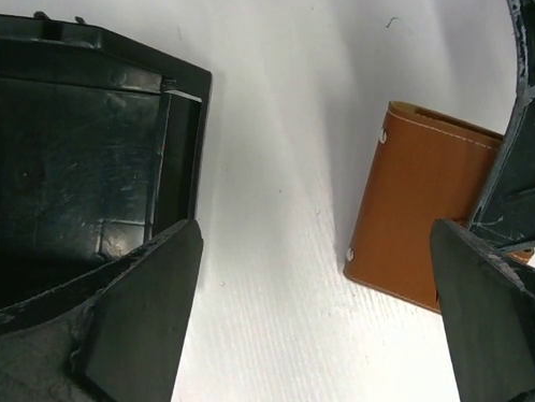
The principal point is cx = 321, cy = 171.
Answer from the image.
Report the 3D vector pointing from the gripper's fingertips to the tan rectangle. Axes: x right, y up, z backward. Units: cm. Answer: (4.8, 0.4, -7.0)
